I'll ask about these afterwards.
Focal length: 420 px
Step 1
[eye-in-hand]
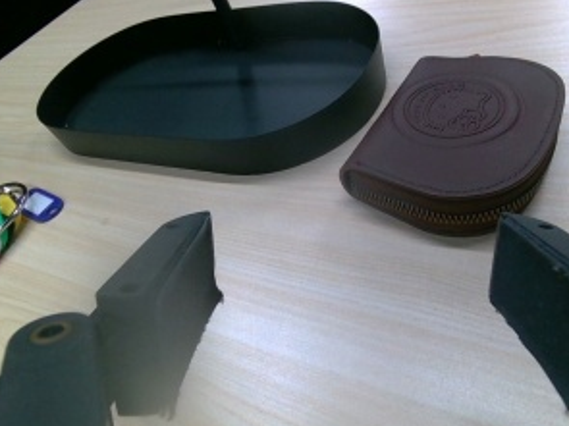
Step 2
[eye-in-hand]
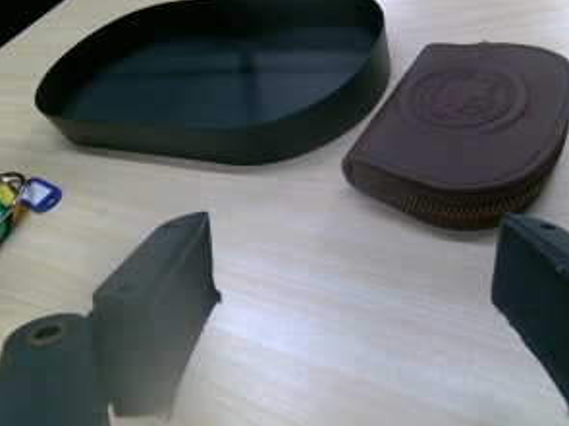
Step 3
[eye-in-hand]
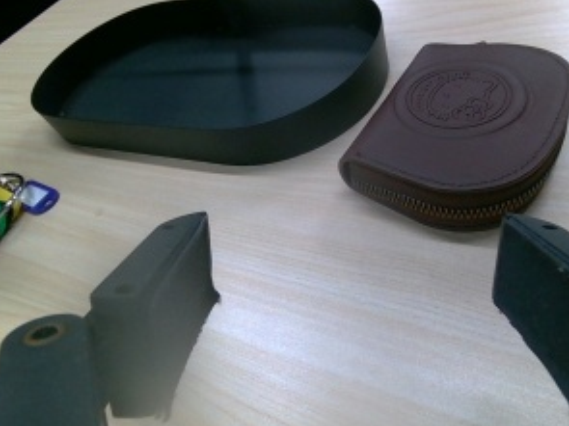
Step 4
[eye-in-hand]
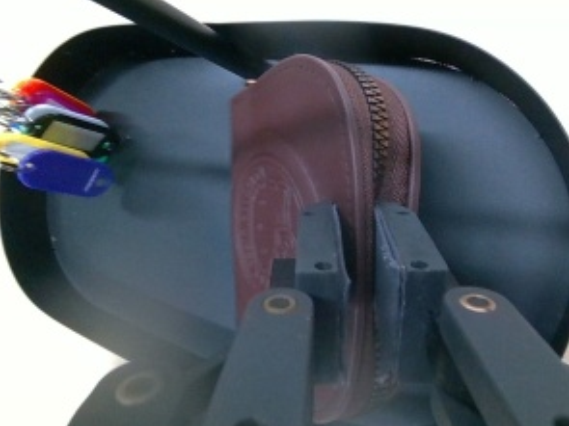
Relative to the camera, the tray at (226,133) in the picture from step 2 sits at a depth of 239 mm.
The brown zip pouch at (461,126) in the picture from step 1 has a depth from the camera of 192 mm.
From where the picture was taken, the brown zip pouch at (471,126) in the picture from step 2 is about 180 mm away.
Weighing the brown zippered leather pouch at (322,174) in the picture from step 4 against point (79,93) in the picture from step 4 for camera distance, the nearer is the brown zippered leather pouch at (322,174) in the picture from step 4.
